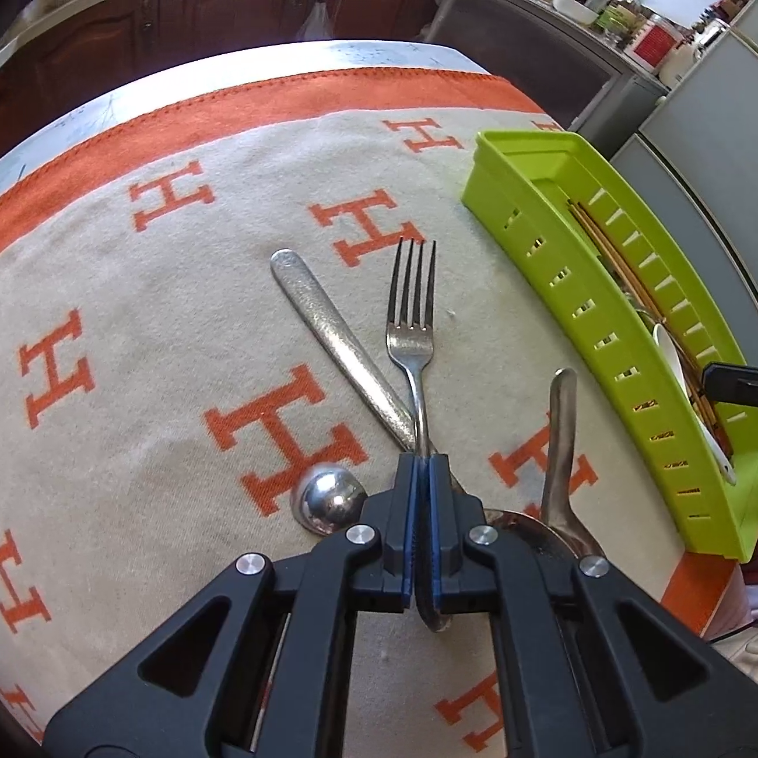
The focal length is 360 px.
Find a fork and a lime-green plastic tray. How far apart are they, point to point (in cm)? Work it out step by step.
Fork: at (409, 335), depth ≈ 15.4 cm
Lime-green plastic tray: at (522, 180), depth ≈ 15.7 cm
Gap in the image plane ≈ 9.6 cm
Depth gap = 15.7 − 15.4 = 0.3 cm
Total distance = √(gap in the image plane² + depth gap²) = √(9.6² + 0.3²) = 9.6 cm
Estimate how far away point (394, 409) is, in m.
0.140
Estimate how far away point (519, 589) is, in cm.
6.2
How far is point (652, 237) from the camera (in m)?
0.210
